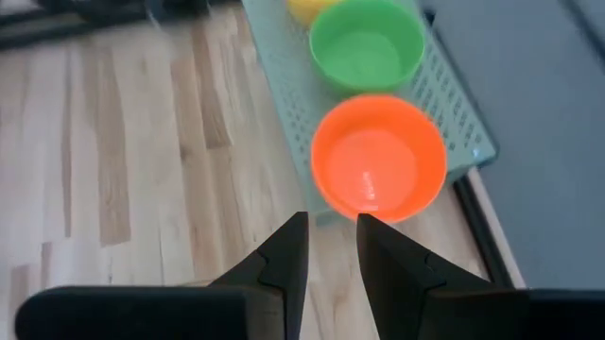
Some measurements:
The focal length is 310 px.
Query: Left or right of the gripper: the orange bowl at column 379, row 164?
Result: Right.
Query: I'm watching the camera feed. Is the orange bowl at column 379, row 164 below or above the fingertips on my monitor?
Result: The orange bowl at column 379, row 164 appears above the fingertips in the photo.
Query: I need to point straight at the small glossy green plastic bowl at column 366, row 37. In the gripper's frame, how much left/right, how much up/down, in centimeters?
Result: The sideways and vertical offset from the gripper's axis to the small glossy green plastic bowl at column 366, row 37 is 6.0 cm right and 7.8 cm up.
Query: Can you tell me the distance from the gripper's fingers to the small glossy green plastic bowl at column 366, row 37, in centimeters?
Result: About 31.7 cm from the small glossy green plastic bowl at column 366, row 37.
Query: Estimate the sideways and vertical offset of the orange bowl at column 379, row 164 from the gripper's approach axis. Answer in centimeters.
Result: Aligning the claw with the orange bowl at column 379, row 164 in the gripper's own frame takes 5.9 cm right and 4.0 cm down.
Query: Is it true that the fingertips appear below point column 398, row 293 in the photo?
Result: No.
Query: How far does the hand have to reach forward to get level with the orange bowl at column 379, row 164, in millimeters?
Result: The orange bowl at column 379, row 164: 179 mm.
